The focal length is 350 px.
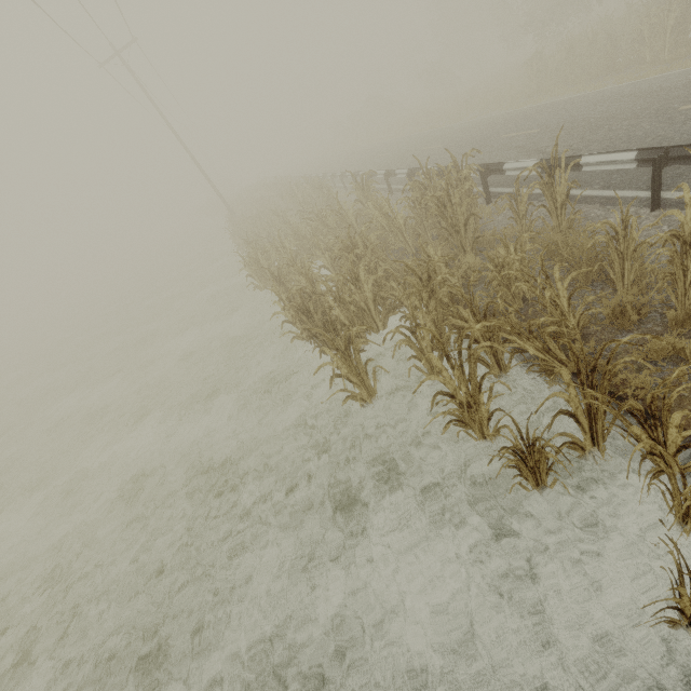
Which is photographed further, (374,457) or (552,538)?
(374,457)

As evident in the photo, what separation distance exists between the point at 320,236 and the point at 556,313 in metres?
8.11

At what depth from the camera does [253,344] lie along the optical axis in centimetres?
1028

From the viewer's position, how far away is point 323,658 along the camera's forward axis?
355 cm

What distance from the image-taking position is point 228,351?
10.8 metres

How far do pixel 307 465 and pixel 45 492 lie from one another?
8195 millimetres

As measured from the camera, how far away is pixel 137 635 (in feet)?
15.5

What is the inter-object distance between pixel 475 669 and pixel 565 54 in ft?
72.1

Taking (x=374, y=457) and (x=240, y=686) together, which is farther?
(x=374, y=457)

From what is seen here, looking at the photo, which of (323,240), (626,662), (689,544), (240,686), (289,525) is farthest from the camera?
(323,240)

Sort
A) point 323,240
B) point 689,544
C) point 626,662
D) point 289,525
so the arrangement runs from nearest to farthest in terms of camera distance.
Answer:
point 626,662 → point 689,544 → point 289,525 → point 323,240

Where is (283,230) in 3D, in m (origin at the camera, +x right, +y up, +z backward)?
(-2.68, 4.97, -14.92)

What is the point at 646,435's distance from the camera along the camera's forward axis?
2721mm

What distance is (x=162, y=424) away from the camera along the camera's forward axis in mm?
9031

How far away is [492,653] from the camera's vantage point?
3.01m

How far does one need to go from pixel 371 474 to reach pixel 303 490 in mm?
1135

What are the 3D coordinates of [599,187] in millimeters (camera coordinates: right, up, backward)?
(5166, 3214, -7020)

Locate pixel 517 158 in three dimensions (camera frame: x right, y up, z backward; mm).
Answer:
(5175, 5629, -10383)

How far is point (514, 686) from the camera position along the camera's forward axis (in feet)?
9.23

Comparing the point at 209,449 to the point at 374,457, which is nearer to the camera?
the point at 374,457

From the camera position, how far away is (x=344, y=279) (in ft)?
21.6

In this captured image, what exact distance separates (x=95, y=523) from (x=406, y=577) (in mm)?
6767

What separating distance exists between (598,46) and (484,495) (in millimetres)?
21685
